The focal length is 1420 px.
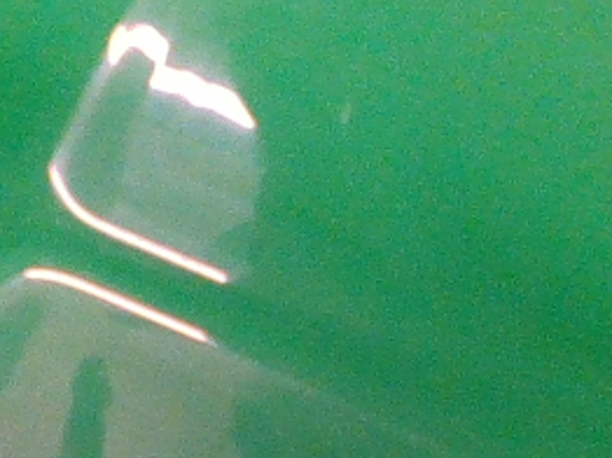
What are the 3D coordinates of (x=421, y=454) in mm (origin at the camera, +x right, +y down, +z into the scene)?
(13, 25, 156)

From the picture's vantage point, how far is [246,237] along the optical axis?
0.158m

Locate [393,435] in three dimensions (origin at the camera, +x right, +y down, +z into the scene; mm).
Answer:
(10, 23, 156)

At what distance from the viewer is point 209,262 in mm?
158

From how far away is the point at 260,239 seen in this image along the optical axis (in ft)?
0.520

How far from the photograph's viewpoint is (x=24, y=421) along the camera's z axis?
0.516 feet

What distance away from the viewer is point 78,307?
15.9 centimetres

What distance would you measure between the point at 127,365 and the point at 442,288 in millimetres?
36

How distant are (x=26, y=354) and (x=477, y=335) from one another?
1.97 inches

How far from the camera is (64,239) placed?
15.9 centimetres

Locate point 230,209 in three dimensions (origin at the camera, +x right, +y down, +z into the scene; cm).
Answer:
(-0.8, -0.2, 15.9)

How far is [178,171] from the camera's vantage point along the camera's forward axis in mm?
159

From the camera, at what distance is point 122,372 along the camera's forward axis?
15.8 centimetres

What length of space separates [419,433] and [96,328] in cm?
3.8

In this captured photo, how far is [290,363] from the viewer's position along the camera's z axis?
0.516 feet
